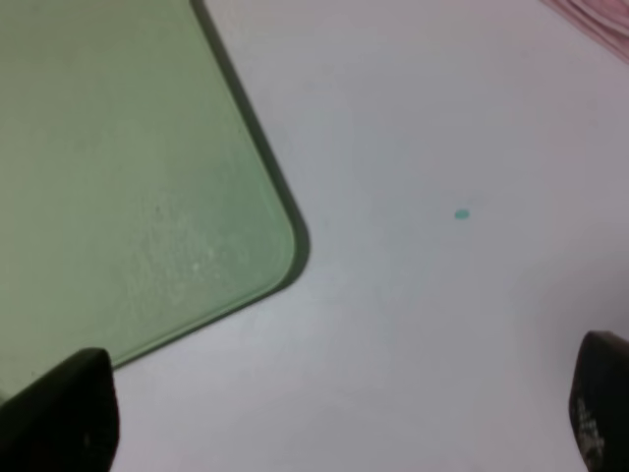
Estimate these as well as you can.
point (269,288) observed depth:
0.402 meters
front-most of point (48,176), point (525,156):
point (525,156)
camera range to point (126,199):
0.433 meters
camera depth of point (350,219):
0.392 meters
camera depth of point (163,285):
0.421 meters
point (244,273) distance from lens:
0.407 meters
